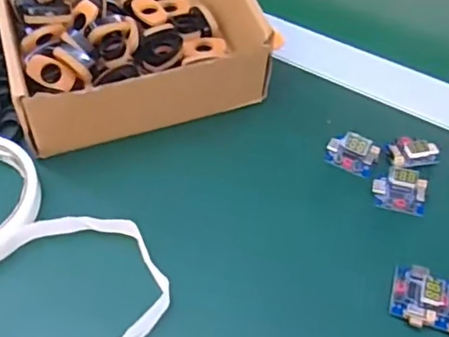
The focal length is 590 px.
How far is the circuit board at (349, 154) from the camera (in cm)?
36.7
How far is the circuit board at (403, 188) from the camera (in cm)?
34.9
